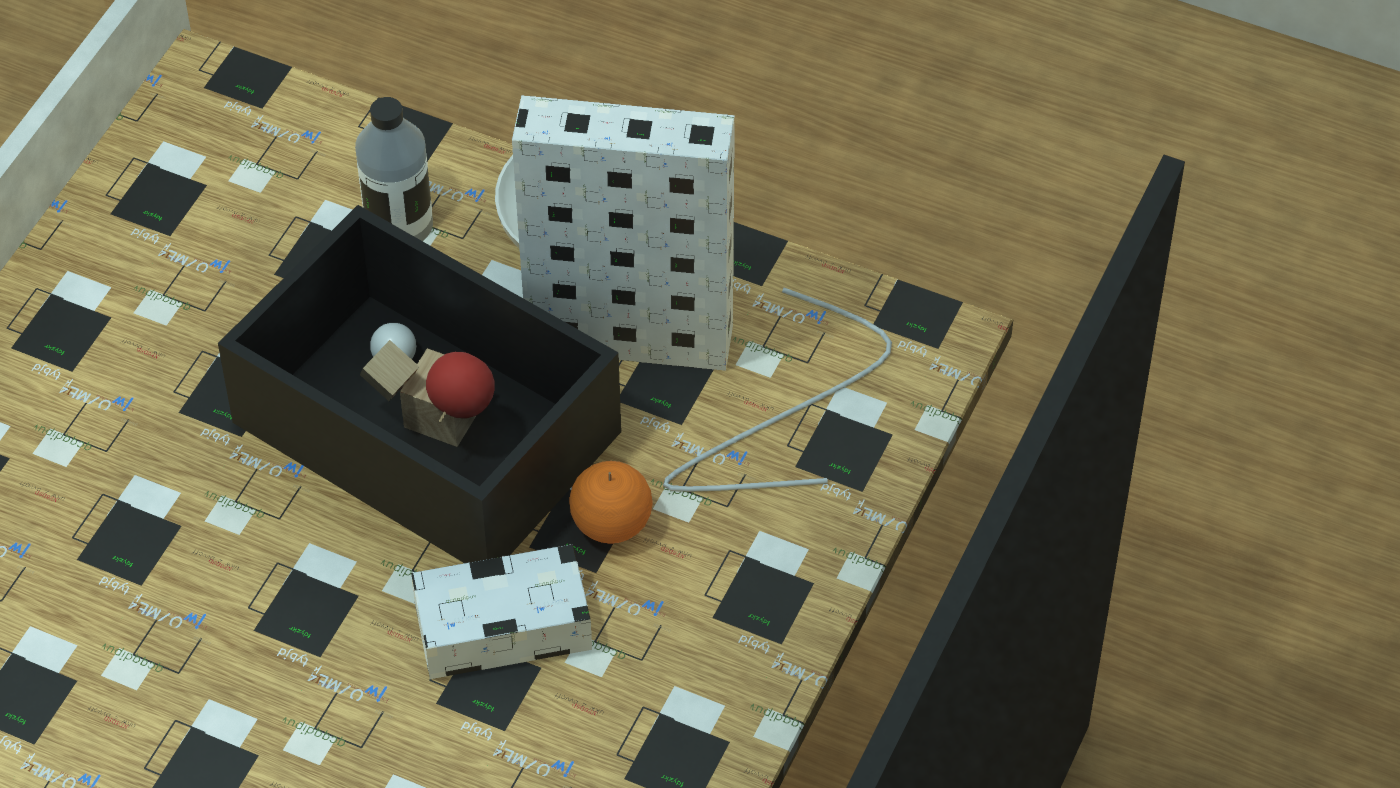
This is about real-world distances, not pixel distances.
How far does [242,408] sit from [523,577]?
330mm

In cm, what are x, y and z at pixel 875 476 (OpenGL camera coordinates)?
(16.1, -7.6, -308.8)

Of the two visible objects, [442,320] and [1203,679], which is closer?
[442,320]

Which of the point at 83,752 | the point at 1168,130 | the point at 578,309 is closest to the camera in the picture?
the point at 83,752

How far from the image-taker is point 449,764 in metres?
2.90

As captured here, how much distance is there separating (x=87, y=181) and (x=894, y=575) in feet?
3.45

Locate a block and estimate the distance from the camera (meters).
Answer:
(389, 370), 3.048 meters

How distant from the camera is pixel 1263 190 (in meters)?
4.16

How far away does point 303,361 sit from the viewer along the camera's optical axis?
3.16 meters

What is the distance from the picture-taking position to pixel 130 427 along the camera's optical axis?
312.4 cm

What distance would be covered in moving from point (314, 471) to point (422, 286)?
0.659 ft

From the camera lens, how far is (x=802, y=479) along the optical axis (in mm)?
3086

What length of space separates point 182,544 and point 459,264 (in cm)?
35.7

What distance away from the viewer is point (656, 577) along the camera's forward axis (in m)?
3.02

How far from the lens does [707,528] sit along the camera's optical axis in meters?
3.05

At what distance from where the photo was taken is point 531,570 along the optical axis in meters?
2.97

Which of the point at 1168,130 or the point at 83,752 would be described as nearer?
the point at 83,752

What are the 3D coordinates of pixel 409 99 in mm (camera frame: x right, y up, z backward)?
(-366, 371, -4254)
